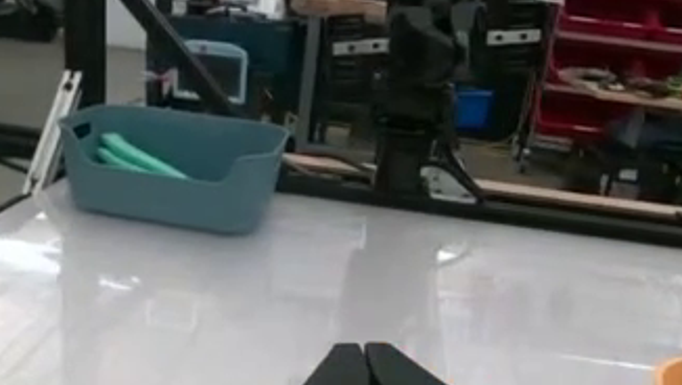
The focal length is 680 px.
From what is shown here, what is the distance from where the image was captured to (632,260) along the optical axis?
2.082 ft

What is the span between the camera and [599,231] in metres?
0.692

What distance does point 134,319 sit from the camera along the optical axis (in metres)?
0.425

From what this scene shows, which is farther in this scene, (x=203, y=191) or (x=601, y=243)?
(x=601, y=243)

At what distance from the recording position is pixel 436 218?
2.188ft

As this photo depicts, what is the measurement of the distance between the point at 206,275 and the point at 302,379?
0.137 m

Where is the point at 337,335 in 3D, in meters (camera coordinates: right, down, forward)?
(-0.003, 0.096, 0.444)

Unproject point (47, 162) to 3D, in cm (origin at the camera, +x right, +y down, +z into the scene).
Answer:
(-28.3, -2.9, 63.5)

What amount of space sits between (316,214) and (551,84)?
288.9 cm

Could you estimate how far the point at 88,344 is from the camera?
390mm

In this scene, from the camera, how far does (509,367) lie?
17.28 inches

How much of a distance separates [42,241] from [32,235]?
0.050 feet

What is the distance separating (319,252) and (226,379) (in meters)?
0.194

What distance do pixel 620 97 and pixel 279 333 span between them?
9.835ft

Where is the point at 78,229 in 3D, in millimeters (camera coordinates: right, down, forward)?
(-213, 30, 533)

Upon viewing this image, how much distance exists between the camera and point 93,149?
0.597 meters

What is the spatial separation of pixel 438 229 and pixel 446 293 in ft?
0.418

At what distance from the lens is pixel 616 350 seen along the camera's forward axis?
0.479 m

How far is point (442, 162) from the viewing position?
0.721 metres
